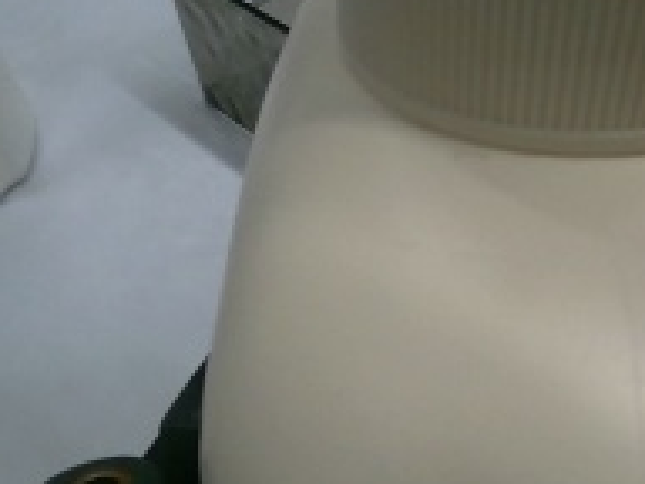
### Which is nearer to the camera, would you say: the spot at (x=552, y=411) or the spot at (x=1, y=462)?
The spot at (x=552, y=411)

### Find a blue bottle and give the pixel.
Blue bottle not found

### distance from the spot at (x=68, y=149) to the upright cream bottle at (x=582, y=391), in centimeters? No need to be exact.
Approx. 34 centimeters

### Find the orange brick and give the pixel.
No orange brick in this image

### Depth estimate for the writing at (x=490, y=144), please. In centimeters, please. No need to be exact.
Writing not visible

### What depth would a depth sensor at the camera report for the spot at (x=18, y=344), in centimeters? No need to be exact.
Approx. 29 centimeters

